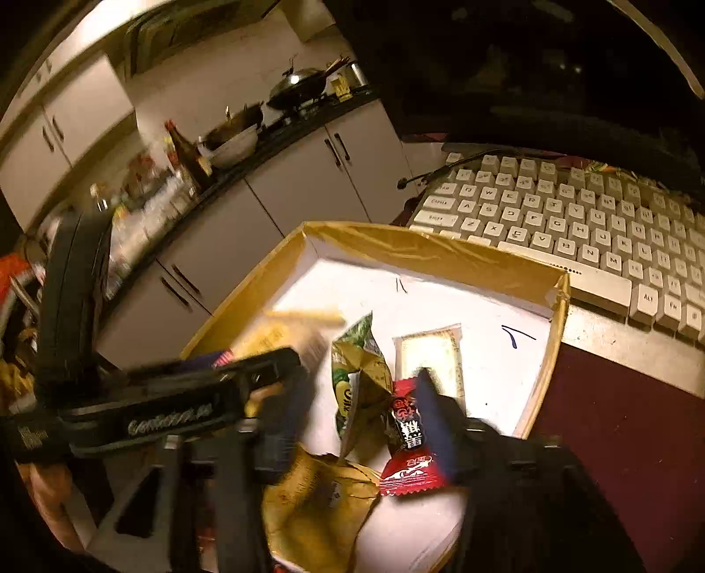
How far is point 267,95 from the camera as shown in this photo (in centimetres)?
109.2

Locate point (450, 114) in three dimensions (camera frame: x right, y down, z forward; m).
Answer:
(0.095, -0.192, 0.218)

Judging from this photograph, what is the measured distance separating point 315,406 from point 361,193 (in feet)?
3.588

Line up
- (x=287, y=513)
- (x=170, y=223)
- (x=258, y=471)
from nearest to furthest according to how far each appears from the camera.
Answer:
1. (x=258, y=471)
2. (x=287, y=513)
3. (x=170, y=223)

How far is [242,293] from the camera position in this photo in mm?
224

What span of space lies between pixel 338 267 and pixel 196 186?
0.747m

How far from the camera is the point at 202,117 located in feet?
3.059

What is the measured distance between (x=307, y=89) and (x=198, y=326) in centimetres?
112.0

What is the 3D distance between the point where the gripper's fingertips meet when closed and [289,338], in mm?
70

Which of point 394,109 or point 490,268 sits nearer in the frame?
point 490,268

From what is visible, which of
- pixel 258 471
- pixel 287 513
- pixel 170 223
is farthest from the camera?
pixel 170 223

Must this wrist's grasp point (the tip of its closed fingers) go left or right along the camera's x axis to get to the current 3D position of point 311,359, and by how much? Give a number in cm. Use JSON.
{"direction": "left", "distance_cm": 3.1}

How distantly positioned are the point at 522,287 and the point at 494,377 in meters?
0.056

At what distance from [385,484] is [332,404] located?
0.073 m

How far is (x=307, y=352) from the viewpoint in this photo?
0.171 m

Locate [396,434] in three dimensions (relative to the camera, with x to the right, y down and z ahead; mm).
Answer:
(18, 61, 114)

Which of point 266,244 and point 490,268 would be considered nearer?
point 490,268

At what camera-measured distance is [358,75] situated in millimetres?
1280

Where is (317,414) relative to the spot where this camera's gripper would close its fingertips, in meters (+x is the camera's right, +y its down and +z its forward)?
(-0.027, 0.036, 0.035)

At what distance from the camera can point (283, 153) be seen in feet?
2.703

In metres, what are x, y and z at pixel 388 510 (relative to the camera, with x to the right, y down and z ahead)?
(0.016, 0.108, 0.110)

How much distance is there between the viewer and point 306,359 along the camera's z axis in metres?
0.170

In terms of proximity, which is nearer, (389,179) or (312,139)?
(312,139)

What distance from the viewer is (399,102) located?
239 millimetres

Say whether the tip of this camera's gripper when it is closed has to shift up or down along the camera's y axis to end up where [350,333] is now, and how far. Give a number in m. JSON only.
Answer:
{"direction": "up", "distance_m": 0.021}

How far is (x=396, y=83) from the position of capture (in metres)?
0.217

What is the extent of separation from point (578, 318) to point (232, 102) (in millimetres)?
1550
